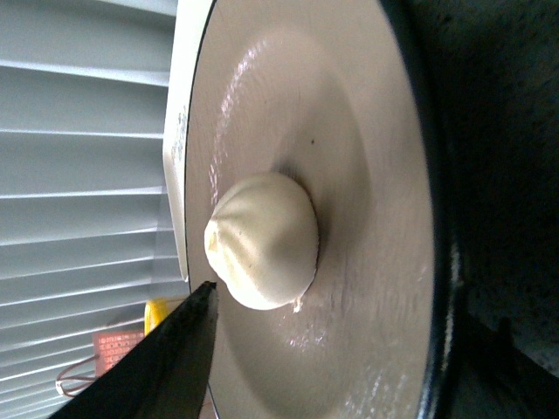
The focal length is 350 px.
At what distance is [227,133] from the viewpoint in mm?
209

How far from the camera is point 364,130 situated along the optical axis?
87mm

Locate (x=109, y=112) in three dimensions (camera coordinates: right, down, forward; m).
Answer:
(-0.286, -0.171, 0.581)

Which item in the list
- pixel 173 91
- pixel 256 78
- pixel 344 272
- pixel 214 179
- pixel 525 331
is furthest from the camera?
pixel 173 91

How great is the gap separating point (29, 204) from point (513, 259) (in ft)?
2.73

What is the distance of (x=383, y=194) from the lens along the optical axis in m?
0.08

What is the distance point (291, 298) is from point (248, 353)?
0.07 metres

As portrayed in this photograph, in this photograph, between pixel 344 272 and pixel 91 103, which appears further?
pixel 91 103

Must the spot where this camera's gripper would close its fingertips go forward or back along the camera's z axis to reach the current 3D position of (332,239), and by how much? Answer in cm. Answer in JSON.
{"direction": "forward", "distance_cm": 3.2}

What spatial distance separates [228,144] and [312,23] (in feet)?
0.38

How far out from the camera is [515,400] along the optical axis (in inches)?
2.44

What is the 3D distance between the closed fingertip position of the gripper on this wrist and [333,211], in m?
0.04

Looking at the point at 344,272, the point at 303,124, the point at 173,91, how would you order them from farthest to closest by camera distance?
the point at 173,91 → the point at 303,124 → the point at 344,272

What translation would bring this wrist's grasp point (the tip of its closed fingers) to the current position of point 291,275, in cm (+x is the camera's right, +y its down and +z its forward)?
(-0.4, 0.1, 3.2)

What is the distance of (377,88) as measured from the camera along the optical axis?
0.247ft

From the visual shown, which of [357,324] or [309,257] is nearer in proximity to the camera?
[357,324]

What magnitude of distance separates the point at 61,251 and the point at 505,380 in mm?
958

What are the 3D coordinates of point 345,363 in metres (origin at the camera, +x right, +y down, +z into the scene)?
(0.022, 0.051, 0.117)

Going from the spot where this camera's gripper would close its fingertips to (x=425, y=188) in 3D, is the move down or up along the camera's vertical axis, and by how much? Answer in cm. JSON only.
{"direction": "up", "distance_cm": 2.7}

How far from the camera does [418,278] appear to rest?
0.217 ft

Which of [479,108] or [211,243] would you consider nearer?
[479,108]

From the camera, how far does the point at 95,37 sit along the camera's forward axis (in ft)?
1.59

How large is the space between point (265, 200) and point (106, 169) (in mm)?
654

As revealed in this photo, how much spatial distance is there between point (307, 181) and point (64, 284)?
101.5 cm

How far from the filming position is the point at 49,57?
0.47 metres

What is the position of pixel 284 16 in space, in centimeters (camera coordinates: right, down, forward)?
(0.2, -7.0, 12.1)

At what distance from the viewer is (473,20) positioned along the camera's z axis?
0.10m
